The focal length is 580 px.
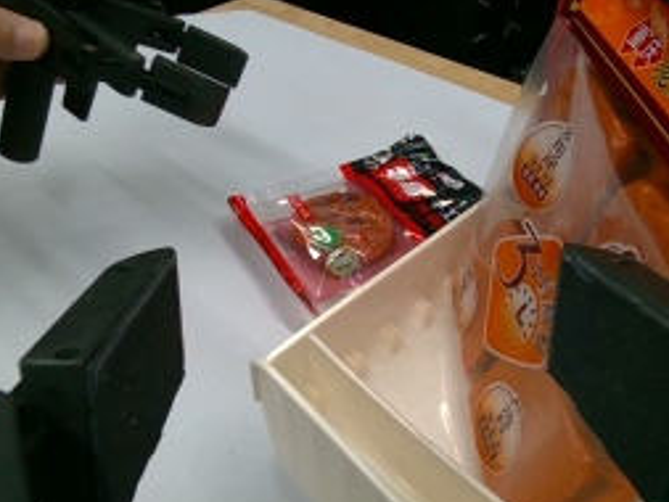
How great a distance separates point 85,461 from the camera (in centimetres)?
6.7

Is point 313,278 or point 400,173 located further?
point 400,173

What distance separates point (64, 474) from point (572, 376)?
0.247 ft

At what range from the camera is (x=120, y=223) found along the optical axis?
14.99 inches

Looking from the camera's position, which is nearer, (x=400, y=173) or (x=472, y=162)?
(x=400, y=173)

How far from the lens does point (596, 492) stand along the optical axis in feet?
0.607

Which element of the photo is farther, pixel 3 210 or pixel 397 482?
pixel 3 210

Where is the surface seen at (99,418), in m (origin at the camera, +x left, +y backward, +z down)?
(0.028, -0.067, 0.020)

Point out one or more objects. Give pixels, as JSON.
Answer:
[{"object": "white tray", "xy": [355, 453]}]

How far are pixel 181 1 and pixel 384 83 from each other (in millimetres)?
1125

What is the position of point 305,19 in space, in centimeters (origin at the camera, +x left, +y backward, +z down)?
(3.5, -67.6, -27.5)

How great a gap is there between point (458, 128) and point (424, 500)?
329mm

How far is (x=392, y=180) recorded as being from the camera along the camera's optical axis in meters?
0.393

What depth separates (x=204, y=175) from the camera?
1.381 ft

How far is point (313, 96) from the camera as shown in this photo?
1.658ft

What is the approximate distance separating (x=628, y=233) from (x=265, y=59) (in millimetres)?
462

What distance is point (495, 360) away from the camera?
23.9 centimetres

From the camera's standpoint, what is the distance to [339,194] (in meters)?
0.374
